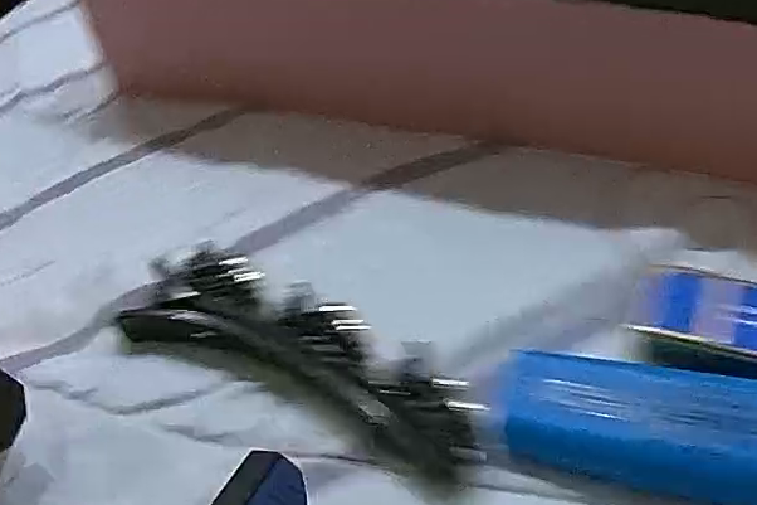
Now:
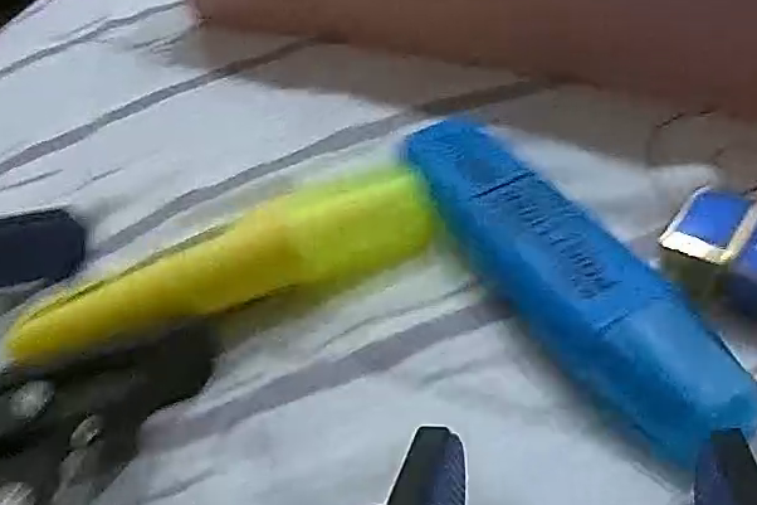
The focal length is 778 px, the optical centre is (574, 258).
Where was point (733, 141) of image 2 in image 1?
[678, 199]
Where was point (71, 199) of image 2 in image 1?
[8, 294]
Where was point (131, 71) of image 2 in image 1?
[53, 146]
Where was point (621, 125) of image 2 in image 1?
[570, 187]
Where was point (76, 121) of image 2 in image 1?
out of view
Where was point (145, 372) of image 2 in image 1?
moved
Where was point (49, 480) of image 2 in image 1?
moved
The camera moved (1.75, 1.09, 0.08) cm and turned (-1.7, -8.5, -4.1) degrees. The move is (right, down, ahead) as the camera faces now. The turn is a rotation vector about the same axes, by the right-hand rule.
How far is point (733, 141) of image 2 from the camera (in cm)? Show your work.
In image 1: (678, 199)
Lens distortion: small
With the camera's turn undone = (678, 199) rotated by (1.7, 8.5, 4.1) degrees = (804, 186)
Shift in x = 804 - 733 = 71 px
Pixels from centre = 804 - 574 = 230 px
Depth = (focal length * move right - pixels from centre * move ahead) / shift = (778 * 1.75 - 230 * 0.08) / 71 = (1361.5 - 18.4) / 71 = 1343.1 / 71 = 18.9 cm
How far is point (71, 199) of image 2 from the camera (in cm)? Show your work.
In image 1: (8, 294)
Lens distortion: too large to triangulate
Depth by eye ~ 18.9 cm
